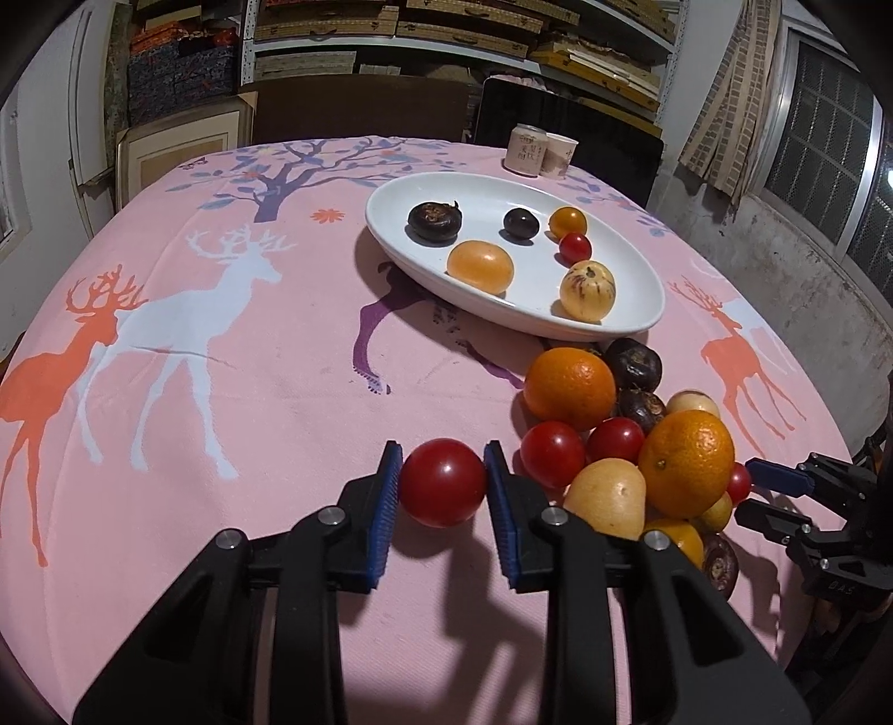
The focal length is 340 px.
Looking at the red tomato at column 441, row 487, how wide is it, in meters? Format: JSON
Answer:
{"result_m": 0.029}
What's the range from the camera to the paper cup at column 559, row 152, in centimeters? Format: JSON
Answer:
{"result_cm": 50.2}
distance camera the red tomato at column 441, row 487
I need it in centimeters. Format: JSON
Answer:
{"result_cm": 10.5}
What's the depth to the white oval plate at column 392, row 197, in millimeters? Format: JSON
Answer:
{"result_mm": 269}
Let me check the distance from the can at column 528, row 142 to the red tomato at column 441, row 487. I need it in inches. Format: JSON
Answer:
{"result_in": 22.6}
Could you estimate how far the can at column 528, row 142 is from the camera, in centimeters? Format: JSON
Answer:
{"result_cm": 47.3}
